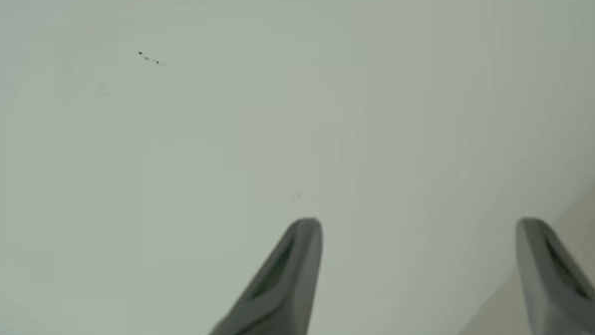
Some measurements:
Judging by eye, the surface at (380, 124) is 64.5 centimetres from the camera.
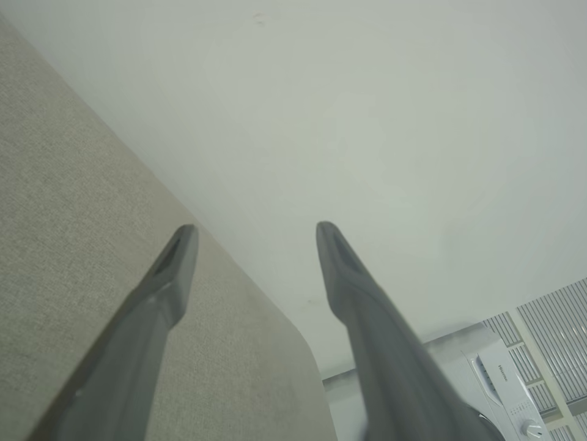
Judging by eye, the surface at (457, 65) is 60.7 centimetres from the camera.
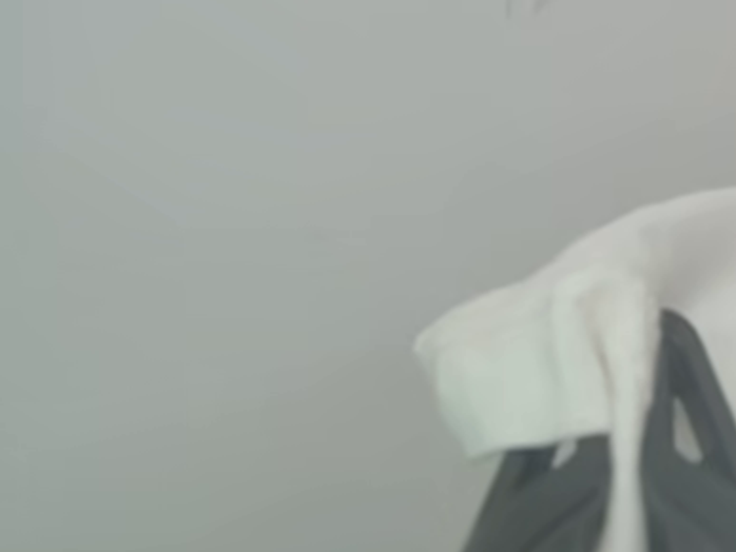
Judging by eye, the surface at (444, 176) is 40.8 centimetres from the camera.
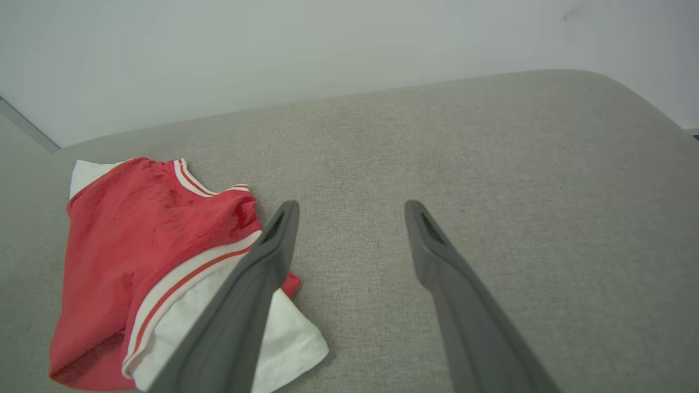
Judging by eye, the surface at (275, 38) is 53.2 centimetres from the camera.
